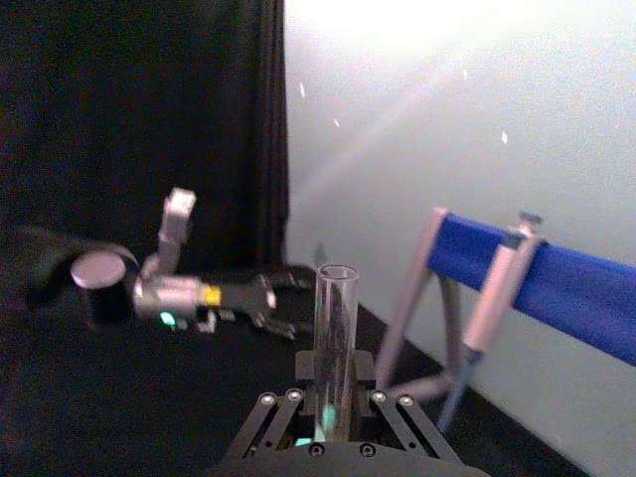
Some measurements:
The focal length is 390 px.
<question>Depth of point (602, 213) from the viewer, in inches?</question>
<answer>16.1</answer>
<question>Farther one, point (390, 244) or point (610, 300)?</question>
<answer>point (390, 244)</answer>
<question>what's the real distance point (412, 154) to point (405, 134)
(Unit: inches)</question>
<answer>1.5</answer>
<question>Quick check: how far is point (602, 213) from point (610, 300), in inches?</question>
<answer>5.8</answer>
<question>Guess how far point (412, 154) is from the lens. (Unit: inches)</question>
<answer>26.0</answer>
